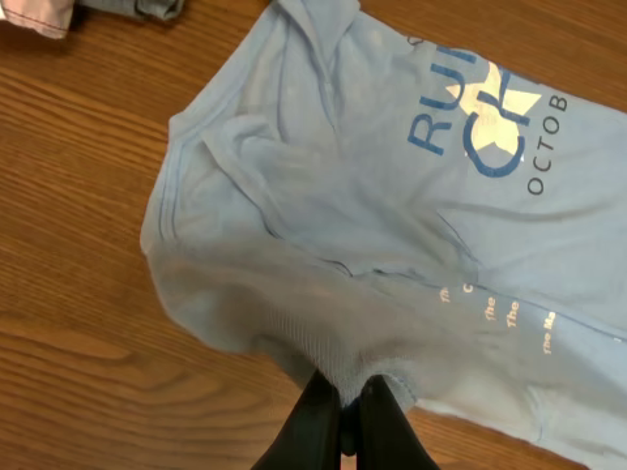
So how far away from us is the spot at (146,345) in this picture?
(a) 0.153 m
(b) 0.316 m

b

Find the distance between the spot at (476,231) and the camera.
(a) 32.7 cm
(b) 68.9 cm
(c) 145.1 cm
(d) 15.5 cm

a

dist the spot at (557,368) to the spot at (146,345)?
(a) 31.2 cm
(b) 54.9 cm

a

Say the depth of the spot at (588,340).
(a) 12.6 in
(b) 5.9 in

a

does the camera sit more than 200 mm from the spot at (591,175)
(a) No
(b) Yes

b

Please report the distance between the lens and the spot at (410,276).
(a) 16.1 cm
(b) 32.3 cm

b

